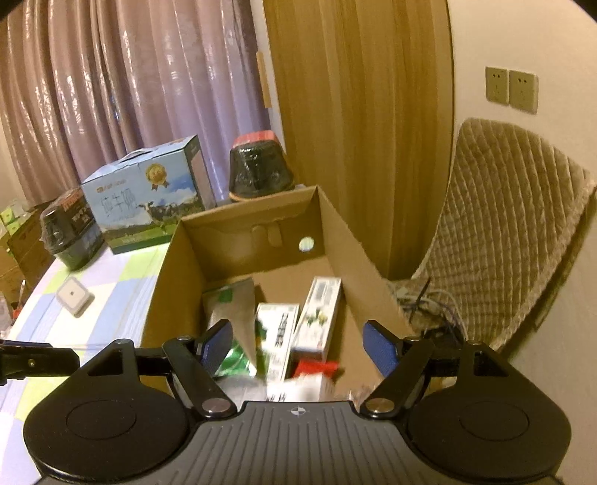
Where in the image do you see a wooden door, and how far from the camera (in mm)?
(354, 130), 660 mm

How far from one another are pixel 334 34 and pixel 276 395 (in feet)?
2.349

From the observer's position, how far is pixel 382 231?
86.3cm

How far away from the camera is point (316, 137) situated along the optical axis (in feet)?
2.167

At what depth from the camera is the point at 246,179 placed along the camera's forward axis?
482 mm

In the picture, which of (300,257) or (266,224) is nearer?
(266,224)

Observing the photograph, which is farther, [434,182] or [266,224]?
[434,182]

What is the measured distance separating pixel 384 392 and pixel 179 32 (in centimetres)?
161.9

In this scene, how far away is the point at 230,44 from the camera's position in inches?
41.31

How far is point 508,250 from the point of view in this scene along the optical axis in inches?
19.06

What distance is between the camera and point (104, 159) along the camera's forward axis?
49.85 inches

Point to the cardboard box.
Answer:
[335, 231]

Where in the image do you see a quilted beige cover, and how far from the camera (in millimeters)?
(496, 224), 519 millimeters

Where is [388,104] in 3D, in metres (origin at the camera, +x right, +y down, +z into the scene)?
(0.236, -0.400, 0.624)

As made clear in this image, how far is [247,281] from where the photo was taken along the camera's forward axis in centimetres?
41.1

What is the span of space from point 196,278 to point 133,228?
28.5cm

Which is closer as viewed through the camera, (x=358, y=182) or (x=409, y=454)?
(x=409, y=454)

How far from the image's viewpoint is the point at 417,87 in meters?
0.600

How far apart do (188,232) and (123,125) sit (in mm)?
1275

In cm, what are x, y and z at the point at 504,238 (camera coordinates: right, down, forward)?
(45.9, -4.2, 49.6)
